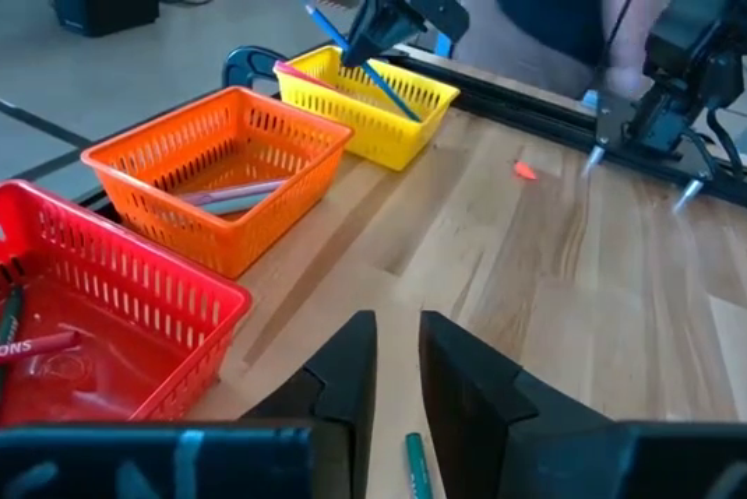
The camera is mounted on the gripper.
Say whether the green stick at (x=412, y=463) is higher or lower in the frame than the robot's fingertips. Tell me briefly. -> The green stick at (x=412, y=463) is lower in the frame.
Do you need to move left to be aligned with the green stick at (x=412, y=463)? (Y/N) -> N
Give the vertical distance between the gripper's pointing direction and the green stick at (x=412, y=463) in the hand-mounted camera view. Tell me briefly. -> The green stick at (x=412, y=463) is 4.3 inches down.
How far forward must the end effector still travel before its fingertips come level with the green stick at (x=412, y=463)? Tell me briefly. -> It's 2.8 inches.
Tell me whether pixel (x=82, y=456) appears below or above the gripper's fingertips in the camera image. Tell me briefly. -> In the camera image, pixel (x=82, y=456) is below the gripper's fingertips.
